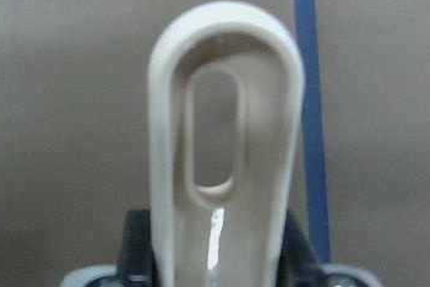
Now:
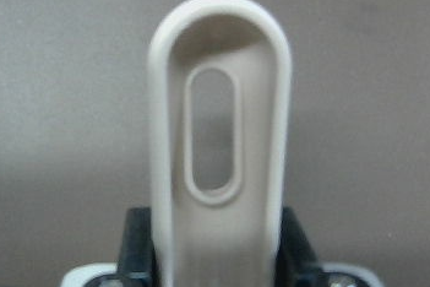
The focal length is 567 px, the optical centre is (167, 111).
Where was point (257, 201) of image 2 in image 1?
moved
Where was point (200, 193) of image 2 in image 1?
moved
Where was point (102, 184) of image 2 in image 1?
out of view
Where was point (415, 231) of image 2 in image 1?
out of view
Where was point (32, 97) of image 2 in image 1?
out of view
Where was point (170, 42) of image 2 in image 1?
moved
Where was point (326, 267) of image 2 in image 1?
on the gripper
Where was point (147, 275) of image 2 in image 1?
on the gripper
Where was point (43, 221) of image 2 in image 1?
out of view
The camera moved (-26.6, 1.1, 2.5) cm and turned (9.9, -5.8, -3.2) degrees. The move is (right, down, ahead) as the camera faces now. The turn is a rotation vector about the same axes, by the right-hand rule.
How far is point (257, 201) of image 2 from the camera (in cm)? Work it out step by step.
In image 1: it moved, so can't triangulate
Depth by eye: about 14.9 cm
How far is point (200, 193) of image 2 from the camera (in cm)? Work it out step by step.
In image 1: it moved, so can't triangulate
Depth by eye: about 15.4 cm
